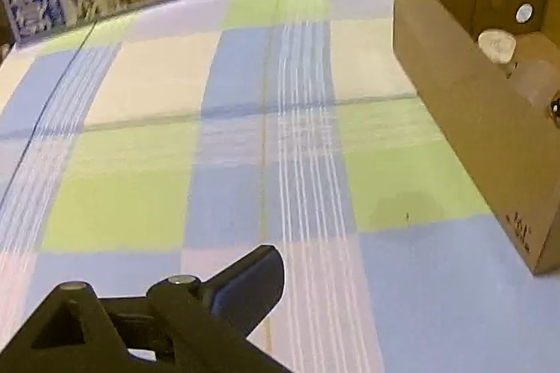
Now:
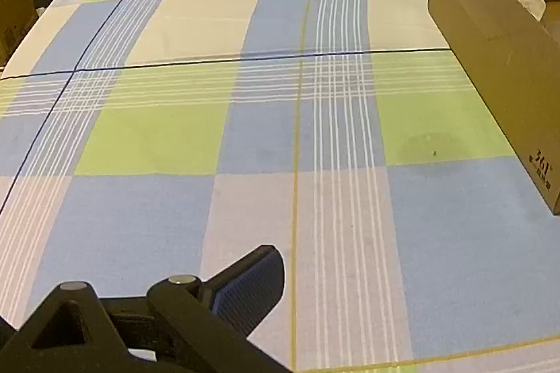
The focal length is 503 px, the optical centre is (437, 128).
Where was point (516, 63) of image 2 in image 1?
[488, 120]
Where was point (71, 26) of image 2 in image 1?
[28, 82]
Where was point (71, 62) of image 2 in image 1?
[30, 123]
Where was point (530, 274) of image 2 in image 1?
[513, 342]
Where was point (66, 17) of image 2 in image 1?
[23, 72]
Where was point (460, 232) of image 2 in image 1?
[438, 302]
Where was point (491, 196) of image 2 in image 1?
[468, 260]
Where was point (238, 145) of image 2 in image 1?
[203, 215]
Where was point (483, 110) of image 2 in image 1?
[455, 163]
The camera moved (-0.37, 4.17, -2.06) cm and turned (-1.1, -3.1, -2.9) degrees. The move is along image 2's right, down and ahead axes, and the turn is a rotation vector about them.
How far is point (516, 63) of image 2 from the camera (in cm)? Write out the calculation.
Same point in image 1: (488, 120)
Lens distortion: small
With the camera's turn undone = (488, 120) rotated by (1.1, 3.1, 2.9) degrees = (516, 114)
Parallax in y = 114 − 63 = 51 px
Pixels from centre = 114 − 128 = -14 px
Depth = (focal length × move down − pixels from centre × move ahead) / parallax = (503 × 4.17 − (-14) × (-2.06)) / 51 = (2097.51 − 28.84) / 51 = 2068.67 / 51 = 40.6 cm
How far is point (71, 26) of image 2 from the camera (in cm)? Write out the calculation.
Same point in image 1: (28, 82)
Lens distortion: too large to triangulate
Estimated depth ≈ 54.7 cm
